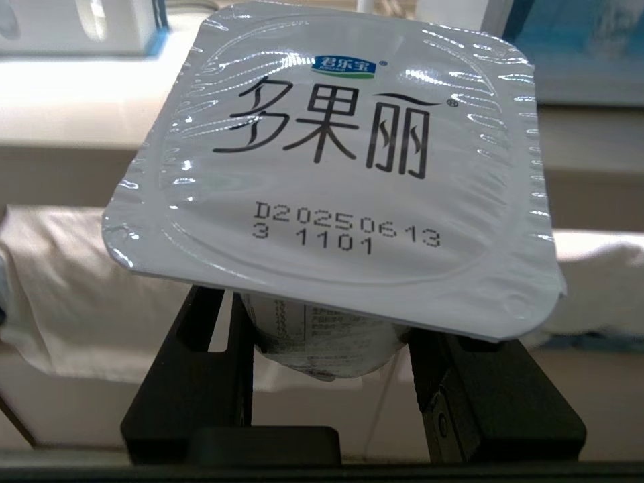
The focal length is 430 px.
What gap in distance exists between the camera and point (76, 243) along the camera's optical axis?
81.5cm

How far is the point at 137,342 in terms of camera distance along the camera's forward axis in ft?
2.78

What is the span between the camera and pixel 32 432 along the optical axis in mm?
1010

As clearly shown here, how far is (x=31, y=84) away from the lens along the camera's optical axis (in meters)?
0.61

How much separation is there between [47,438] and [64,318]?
42.4 centimetres

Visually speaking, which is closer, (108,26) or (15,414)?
(108,26)

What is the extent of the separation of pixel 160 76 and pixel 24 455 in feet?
3.32

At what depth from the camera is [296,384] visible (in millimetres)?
849

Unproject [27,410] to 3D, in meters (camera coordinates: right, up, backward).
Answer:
(-0.660, -0.379, -0.932)

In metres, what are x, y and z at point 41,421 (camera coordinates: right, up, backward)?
(-0.655, -0.422, -0.974)

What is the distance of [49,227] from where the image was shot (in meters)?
0.82

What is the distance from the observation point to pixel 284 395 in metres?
0.89

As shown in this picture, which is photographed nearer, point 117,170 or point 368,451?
point 117,170

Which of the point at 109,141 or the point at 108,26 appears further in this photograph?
the point at 108,26

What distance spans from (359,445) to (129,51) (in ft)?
3.19

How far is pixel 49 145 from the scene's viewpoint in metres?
0.50

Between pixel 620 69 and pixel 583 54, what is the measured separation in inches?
2.19
